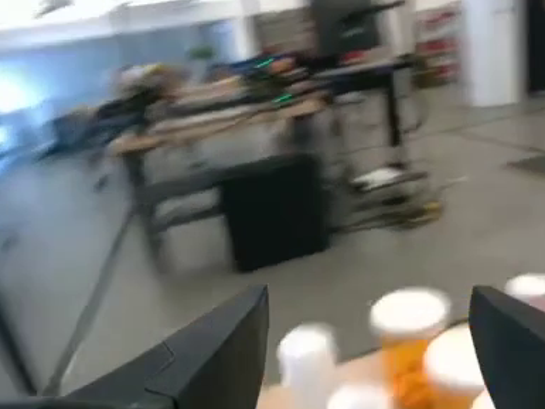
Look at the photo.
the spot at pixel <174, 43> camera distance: 4.16 m
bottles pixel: <409, 334>
